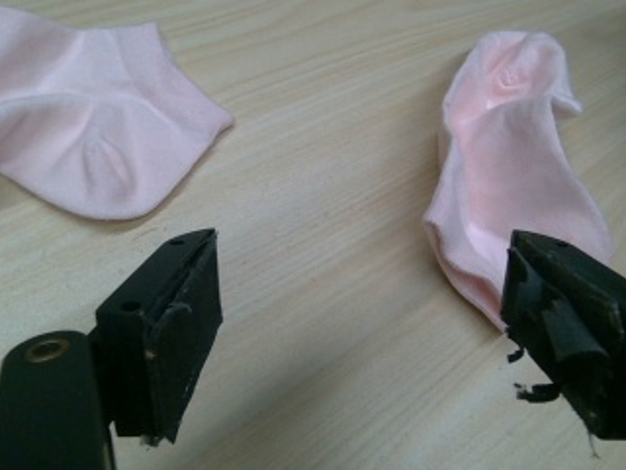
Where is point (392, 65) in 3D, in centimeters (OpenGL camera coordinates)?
(4.2, 9.1, -22.5)

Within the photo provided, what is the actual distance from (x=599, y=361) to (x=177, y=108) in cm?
16.7

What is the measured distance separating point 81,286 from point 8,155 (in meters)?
0.059

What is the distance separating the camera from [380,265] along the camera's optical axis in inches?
6.49

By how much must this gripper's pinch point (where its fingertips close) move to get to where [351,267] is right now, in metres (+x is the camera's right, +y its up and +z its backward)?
(0.001, -0.006, -0.050)

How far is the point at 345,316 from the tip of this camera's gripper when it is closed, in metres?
0.046

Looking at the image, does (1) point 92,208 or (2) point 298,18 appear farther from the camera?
(2) point 298,18

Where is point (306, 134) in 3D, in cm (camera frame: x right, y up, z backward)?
(-0.3, 4.5, -18.9)

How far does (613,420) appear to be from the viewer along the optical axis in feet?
0.217

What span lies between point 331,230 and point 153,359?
0.108 m

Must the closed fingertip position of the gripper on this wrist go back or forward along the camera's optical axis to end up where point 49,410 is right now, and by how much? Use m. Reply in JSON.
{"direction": "back", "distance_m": 0.059}

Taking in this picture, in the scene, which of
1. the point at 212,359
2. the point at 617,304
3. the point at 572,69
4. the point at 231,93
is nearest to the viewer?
the point at 617,304

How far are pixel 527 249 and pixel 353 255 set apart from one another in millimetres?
81

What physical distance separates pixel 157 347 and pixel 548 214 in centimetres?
16.4

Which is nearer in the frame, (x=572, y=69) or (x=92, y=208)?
(x=92, y=208)

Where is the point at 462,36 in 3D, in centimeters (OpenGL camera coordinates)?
(9.1, 12.0, -25.2)

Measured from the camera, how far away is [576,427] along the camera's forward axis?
14.9cm

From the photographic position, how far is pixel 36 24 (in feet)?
0.580

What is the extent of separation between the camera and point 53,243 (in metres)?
0.143

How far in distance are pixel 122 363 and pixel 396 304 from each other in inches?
4.33

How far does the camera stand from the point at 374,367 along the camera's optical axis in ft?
0.476

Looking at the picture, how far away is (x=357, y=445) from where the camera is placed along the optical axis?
5.21 inches

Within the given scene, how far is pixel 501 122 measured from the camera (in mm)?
187

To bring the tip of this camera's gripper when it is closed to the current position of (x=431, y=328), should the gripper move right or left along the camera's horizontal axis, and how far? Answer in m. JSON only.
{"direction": "right", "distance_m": 0.030}

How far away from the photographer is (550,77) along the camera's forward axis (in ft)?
0.661

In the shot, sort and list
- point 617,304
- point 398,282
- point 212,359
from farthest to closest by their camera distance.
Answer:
point 398,282 > point 212,359 > point 617,304
